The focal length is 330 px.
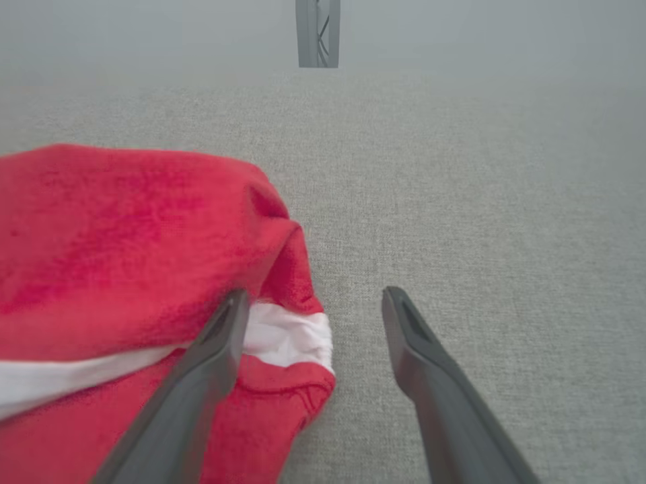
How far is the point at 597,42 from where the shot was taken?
564 mm

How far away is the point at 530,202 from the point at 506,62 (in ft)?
1.74

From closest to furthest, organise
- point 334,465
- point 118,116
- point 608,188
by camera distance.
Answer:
point 334,465
point 608,188
point 118,116

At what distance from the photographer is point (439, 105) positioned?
274mm

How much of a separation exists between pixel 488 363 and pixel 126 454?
129 millimetres

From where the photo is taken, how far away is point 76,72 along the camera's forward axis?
0.33m

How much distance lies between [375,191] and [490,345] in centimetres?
10.2

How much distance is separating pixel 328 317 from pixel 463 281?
0.07 metres

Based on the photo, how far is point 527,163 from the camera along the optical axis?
0.22 metres

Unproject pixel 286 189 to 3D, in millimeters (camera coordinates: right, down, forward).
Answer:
(-21, -30, 196)

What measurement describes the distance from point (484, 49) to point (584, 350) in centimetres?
60.2

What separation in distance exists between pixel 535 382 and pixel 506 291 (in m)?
0.04

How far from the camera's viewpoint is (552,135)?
24.9 centimetres

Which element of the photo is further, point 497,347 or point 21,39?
point 21,39

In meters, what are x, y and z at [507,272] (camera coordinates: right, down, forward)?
(0.089, 0.015, 0.162)

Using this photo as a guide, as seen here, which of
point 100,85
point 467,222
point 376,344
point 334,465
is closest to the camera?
point 334,465

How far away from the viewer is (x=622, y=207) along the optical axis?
0.648 ft

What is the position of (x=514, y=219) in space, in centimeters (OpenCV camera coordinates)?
(10.4, -1.2, 18.6)

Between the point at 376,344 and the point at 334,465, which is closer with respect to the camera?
the point at 334,465

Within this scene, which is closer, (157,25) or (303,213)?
(303,213)

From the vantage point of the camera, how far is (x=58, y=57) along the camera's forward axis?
1.958 ft

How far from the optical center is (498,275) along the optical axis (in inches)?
6.33

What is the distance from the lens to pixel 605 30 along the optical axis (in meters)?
0.55
